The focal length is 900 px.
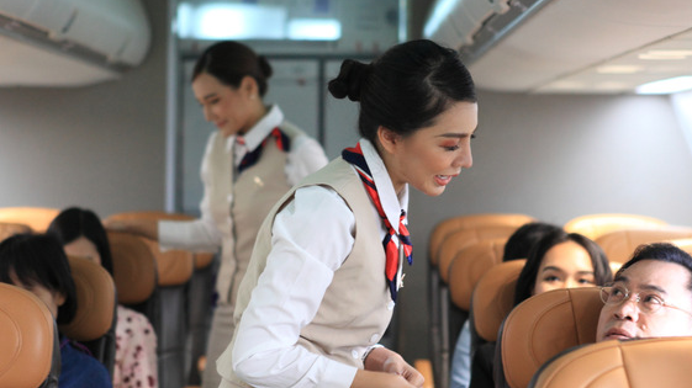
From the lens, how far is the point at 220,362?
6.55ft

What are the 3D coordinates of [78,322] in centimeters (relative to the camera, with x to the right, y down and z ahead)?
(-94, 45, 313)

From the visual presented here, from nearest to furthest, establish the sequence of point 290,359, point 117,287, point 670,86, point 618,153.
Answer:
point 290,359, point 117,287, point 670,86, point 618,153

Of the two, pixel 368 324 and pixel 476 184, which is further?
pixel 476 184

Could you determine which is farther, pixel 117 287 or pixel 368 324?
pixel 117 287

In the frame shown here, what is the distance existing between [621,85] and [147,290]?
389 centimetres

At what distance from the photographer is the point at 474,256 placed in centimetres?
409

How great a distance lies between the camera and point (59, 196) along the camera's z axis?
7.70m

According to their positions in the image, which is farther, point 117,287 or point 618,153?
point 618,153

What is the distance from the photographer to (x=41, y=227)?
22.2 feet

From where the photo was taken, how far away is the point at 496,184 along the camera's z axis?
757 cm

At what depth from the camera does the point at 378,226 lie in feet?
6.17

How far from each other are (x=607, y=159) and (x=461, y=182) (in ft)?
4.05

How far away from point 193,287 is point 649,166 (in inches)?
162

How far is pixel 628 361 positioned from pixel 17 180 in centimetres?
692

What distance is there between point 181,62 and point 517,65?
3452 mm

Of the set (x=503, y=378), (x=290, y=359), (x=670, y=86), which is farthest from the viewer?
(x=670, y=86)

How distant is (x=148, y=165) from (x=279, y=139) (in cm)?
418

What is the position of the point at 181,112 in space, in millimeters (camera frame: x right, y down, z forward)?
(-1444, -716, 7889)

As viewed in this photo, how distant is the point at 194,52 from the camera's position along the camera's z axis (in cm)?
788

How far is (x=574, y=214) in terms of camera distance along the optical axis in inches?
302

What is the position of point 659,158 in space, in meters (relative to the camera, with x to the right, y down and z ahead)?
(2.59, -0.29, 7.51)

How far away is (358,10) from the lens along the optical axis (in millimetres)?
8113
